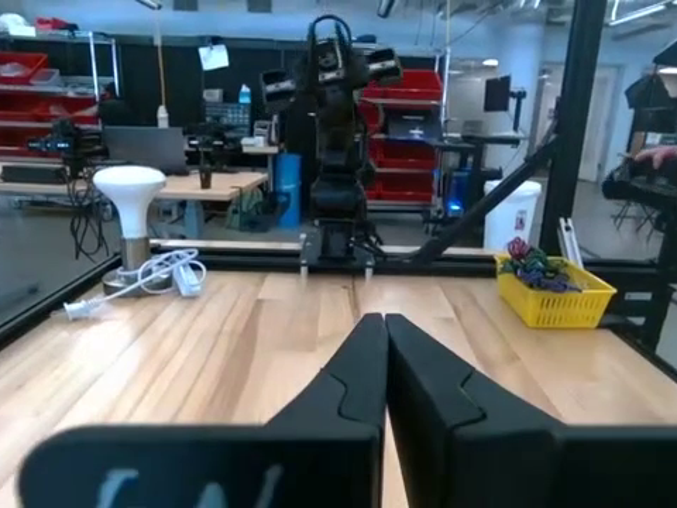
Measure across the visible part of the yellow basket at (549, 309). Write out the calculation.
Physical span ~ 14.8 cm
Opposite edges: (500, 291), (614, 294)
Span in the image = sqrt((614 - 500)**2 + (294 - 291)**2) = 114 px
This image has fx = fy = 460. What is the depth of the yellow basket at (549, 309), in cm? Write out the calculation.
Depth = focal length * physical span / span in the image = 460 * 14.8 / 114 = 59.7 cm
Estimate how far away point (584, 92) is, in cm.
69.0
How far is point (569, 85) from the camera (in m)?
0.69
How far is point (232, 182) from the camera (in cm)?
212.3
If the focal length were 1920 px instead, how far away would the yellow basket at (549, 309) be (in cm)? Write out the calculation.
Depth = focal length * physical span / span in the image = 1920 * 14.8 / 114 = 249.3 cm
